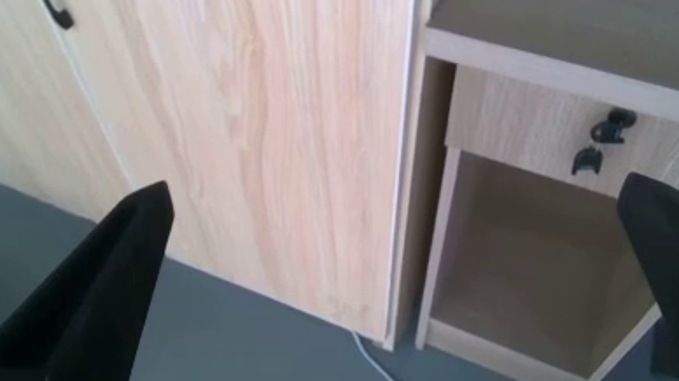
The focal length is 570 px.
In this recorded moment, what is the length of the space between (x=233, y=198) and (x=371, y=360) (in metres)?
0.414

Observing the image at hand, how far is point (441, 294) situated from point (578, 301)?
0.222 meters

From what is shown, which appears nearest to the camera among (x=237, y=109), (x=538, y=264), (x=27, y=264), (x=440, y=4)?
(x=440, y=4)

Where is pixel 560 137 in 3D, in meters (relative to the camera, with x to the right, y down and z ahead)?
(0.199, -0.047, 0.527)

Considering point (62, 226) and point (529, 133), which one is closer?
point (529, 133)

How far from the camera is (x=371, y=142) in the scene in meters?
0.610

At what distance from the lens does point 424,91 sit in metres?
0.552

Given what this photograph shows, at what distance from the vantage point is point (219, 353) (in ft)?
3.358

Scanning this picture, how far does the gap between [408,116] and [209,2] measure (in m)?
0.217

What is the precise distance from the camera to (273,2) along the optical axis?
1.732 ft

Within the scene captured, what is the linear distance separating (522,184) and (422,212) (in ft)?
1.387

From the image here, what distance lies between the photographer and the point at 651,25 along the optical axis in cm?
49.0

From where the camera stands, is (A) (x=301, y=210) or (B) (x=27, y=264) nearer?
(A) (x=301, y=210)

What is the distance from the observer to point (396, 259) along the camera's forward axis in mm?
760

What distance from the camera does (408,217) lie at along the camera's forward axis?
2.319 feet

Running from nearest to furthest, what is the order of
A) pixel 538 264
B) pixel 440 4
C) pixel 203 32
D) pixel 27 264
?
pixel 440 4
pixel 203 32
pixel 538 264
pixel 27 264

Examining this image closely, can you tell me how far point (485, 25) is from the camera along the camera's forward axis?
491 millimetres

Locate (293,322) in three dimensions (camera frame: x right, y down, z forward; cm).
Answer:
(-8.3, 24.3, 106.4)

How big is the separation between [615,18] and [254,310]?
788mm

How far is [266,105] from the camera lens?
0.633 m

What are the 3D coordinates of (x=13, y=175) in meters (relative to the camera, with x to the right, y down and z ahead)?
(-0.595, -0.026, 1.077)

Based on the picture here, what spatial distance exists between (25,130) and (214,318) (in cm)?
44.5
